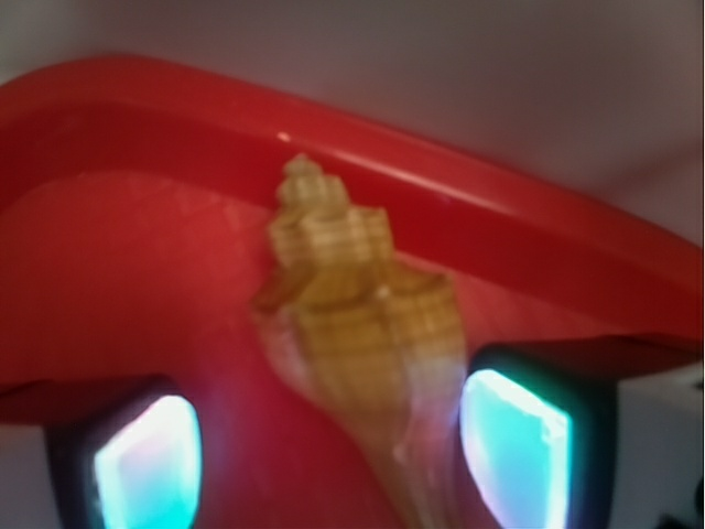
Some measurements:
Tell me the distance from the viewpoint to the point at [148, 218].
roughly 92 mm

Distance, the point at [156, 209] to the point at [148, 218]?
roughly 3 mm

So how far away from us is the point at [143, 211] in this picture?
roughly 92 mm

depth of the point at [156, 209]
roughly 92 mm

